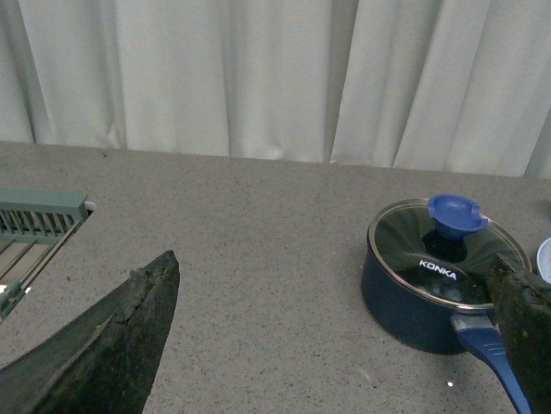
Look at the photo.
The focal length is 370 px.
In the left-right direction, the pot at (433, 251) is displaced from the claw by 0.136 metres right.
Projected onto the approach axis, the distance from the fingertips to the pot comes to 0.232 metres.
